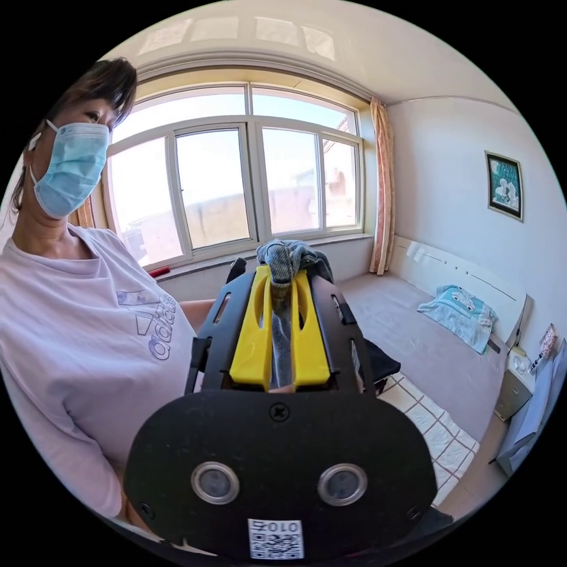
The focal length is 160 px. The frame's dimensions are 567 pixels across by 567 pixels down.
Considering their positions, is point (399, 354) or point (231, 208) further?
point (231, 208)

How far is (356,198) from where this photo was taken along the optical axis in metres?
1.851

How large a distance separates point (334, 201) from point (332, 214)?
0.167 m

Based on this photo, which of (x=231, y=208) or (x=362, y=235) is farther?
(x=362, y=235)

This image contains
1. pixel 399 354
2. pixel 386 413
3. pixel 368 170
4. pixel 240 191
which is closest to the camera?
pixel 386 413

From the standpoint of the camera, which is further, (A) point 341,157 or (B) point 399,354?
(A) point 341,157

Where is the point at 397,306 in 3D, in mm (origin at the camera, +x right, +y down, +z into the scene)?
(1112, 178, 1383)

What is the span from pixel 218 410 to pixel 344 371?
0.050m

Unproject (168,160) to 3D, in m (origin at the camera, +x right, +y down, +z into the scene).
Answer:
(-0.960, -1.060, 0.919)

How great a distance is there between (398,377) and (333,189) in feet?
6.302

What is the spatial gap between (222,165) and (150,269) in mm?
1108

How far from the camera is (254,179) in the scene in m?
1.264

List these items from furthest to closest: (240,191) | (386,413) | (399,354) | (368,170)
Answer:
(368,170) → (240,191) → (399,354) → (386,413)

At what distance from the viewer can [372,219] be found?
184.0 cm

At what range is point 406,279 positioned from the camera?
5.887 ft

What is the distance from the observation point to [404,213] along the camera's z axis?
1.621 m

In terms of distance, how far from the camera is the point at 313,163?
4.673 feet

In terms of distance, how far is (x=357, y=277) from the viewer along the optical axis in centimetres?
194.0

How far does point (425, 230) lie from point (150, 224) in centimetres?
285.2

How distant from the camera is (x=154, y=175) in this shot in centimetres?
93.5

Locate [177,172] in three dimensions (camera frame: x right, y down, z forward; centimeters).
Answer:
(-88.8, -96.9, 101.0)

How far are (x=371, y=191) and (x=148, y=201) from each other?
7.929 ft

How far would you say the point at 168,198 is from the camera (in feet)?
3.522
